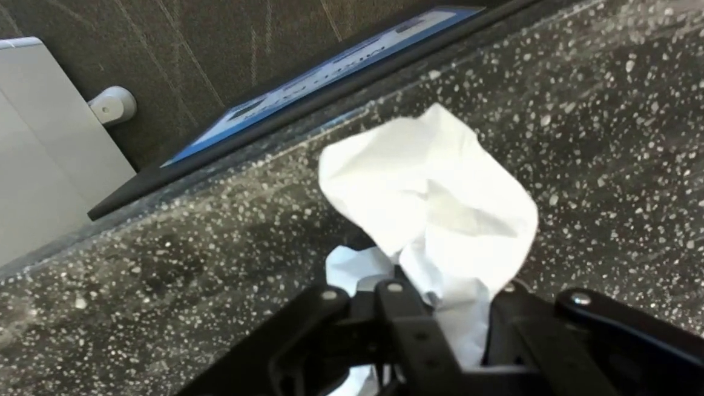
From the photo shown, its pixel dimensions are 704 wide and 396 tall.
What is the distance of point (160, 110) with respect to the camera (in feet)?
3.38

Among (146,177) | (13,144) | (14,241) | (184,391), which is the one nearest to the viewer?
(184,391)

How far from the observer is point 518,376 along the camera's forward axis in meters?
0.09

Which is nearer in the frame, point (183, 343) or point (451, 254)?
point (451, 254)

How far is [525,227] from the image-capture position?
0.14 m

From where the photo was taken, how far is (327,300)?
0.12 meters

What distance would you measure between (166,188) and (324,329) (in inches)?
4.67

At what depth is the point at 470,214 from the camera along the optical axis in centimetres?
13.7

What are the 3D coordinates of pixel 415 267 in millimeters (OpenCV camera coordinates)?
(19, 21, 136)

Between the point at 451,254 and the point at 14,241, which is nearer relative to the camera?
the point at 451,254

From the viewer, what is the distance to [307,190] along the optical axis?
17.3 centimetres

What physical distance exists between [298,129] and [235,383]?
110mm

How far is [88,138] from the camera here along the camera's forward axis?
93.8 centimetres

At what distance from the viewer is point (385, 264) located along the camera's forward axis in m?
0.15

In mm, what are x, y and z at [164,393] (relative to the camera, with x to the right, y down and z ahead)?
(-92, 97, 216)

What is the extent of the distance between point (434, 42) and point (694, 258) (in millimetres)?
210

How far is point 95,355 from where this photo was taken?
20.7cm

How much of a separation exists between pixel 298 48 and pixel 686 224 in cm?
89.9

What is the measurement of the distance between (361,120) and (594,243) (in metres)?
0.11

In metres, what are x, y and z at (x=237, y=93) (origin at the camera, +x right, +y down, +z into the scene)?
(-0.261, -0.238, 1.014)

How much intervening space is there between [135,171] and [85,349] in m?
0.93

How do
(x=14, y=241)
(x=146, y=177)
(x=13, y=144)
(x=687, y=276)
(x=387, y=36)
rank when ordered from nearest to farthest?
1. (x=687, y=276)
2. (x=146, y=177)
3. (x=387, y=36)
4. (x=14, y=241)
5. (x=13, y=144)

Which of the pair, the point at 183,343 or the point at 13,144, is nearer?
the point at 183,343
